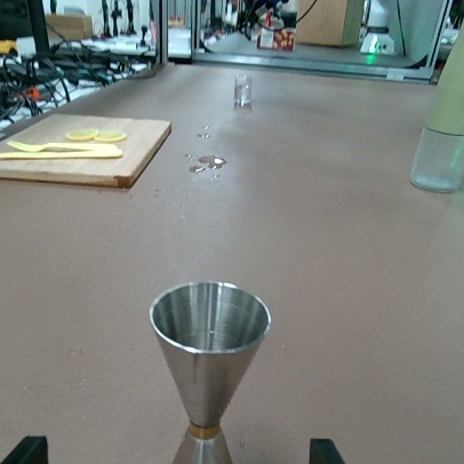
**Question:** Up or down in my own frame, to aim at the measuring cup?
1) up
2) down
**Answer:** 1

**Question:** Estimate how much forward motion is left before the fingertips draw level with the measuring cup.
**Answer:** 0.7 inches

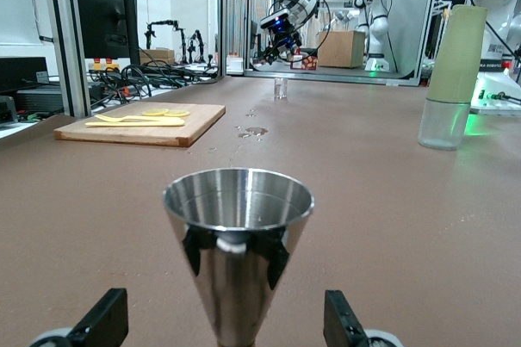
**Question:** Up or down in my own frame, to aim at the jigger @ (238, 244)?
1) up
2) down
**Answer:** 1

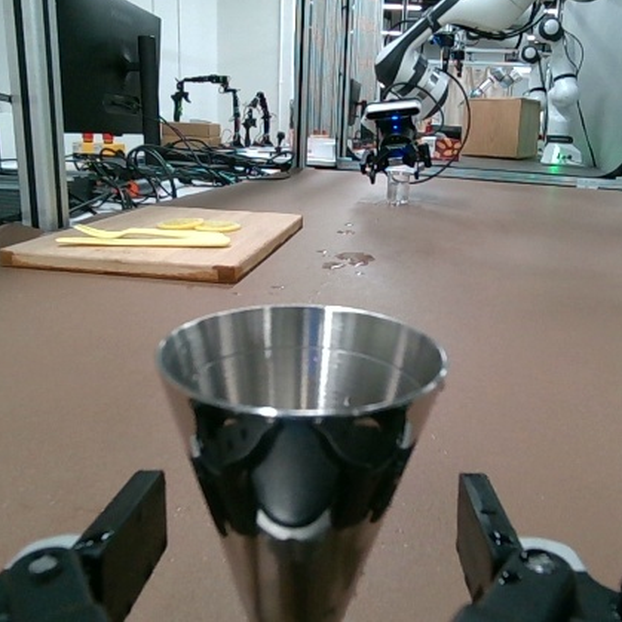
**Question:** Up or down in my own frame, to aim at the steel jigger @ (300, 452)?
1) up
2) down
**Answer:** 1

